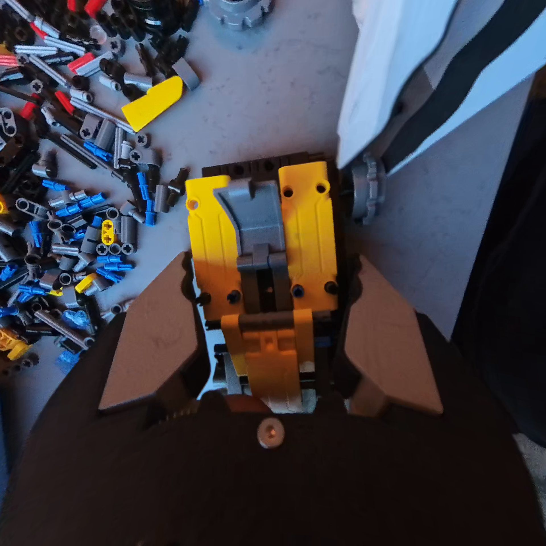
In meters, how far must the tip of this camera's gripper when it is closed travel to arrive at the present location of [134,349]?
0.099

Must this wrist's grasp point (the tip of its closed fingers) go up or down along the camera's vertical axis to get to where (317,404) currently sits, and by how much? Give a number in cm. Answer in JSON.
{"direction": "down", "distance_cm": 4.9}

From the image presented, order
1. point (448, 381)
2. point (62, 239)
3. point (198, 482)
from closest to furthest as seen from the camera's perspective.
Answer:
point (198, 482) < point (448, 381) < point (62, 239)

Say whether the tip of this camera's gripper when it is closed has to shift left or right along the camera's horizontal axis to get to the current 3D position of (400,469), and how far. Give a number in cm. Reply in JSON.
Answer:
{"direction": "right", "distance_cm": 2.5}

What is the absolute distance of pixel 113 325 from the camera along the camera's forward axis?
0.080m

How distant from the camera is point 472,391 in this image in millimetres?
61

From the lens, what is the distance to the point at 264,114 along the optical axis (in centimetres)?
14.1

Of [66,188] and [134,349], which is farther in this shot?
[66,188]

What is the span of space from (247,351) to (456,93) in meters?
0.135

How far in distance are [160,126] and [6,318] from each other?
15.4cm

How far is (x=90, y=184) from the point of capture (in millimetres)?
144

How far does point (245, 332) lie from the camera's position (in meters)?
0.105

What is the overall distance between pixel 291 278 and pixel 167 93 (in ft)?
0.423

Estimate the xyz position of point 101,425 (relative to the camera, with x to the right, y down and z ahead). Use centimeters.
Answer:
(-4.1, 3.6, 5.4)

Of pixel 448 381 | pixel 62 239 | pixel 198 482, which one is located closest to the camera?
pixel 198 482

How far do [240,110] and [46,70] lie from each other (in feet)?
0.369

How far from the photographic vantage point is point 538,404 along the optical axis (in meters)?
0.191

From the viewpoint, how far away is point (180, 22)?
5.19 inches

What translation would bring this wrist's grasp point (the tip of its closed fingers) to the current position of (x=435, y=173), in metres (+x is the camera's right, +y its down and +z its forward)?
(0.103, -0.048, -0.008)

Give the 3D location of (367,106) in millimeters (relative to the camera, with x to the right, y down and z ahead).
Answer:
(36, -63, 87)

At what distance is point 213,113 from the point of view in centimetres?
14.0

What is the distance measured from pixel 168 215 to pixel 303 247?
0.091m

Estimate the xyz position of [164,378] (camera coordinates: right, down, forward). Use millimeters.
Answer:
(-30, 30, 64)

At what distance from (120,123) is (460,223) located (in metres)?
0.220

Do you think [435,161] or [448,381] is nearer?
[448,381]

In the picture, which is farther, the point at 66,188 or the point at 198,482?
the point at 66,188

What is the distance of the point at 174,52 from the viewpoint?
132 mm
